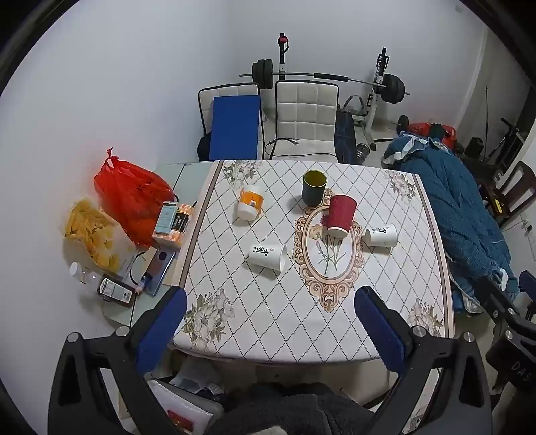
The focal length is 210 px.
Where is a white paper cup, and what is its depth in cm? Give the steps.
Pixel: (267, 256)
Edge pixels: (266, 267), (267, 244)
Size in pixels = sqrt((267 - 266)^2 + (267 - 244)^2) = 23 px
Physical size ≈ 5.8 cm
Distance from the camera = focal length * physical size / size in pixels = 210 * 5.8 / 23 = 53.0 cm
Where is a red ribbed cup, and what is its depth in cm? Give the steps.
Pixel: (343, 206)
Edge pixels: (334, 237), (345, 195)
Size in pixels = sqrt((345 - 334)^2 + (237 - 195)^2) = 43 px
Physical size ≈ 12.7 cm
Distance from the camera = focal length * physical size / size in pixels = 210 * 12.7 / 43 = 62.0 cm
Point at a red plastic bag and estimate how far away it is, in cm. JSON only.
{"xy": [133, 194], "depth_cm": 52.9}
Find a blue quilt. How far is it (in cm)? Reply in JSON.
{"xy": [425, 157], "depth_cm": 130.3}
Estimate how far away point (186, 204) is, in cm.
68.9
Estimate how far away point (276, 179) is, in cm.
72.1
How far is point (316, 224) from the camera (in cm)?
61.9
